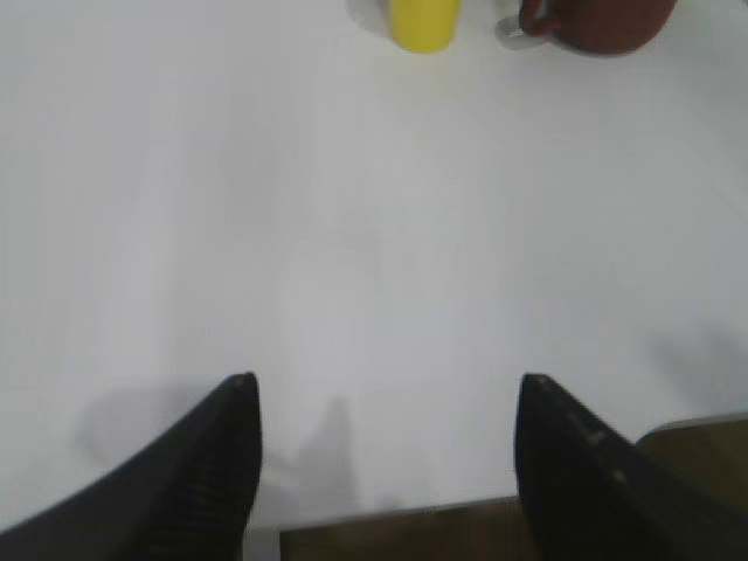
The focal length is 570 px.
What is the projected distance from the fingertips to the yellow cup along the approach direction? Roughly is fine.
35 cm
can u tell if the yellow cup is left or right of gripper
Right
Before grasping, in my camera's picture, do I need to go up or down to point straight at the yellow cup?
Up
